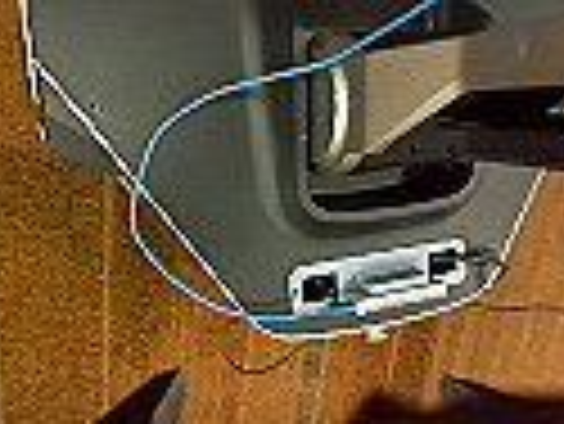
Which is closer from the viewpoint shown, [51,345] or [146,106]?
[146,106]

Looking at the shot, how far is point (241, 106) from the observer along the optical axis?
359 mm

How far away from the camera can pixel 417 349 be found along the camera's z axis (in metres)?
0.95

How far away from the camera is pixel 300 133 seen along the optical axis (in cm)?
35.1

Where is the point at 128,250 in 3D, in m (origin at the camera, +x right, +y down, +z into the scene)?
(-0.256, 0.064, 0.662)

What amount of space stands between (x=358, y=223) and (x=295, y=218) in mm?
72

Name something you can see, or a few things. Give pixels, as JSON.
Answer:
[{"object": "blue cable", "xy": [137, 214]}]

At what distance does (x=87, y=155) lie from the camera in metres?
0.40

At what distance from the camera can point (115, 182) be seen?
631 mm

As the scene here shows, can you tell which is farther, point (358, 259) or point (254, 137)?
point (358, 259)

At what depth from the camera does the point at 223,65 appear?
35.5 centimetres

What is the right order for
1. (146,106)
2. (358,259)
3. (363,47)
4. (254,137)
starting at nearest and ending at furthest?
1. (363,47)
2. (146,106)
3. (254,137)
4. (358,259)

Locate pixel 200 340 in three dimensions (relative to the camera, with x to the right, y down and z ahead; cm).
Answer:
(-15.2, 24.0, 75.1)

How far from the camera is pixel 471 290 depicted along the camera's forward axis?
0.49 m

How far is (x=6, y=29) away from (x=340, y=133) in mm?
512

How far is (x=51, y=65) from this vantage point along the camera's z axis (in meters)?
0.31

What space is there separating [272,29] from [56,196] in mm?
444

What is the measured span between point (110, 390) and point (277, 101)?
0.63 meters
